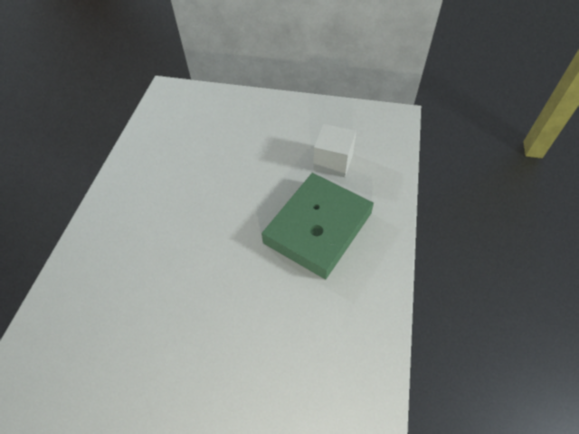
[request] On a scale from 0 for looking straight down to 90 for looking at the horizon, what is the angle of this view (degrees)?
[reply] 34
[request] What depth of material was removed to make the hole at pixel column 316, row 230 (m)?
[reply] 0.010
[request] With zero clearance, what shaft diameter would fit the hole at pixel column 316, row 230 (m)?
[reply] 0.021
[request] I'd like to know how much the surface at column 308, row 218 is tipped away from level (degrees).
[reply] 0
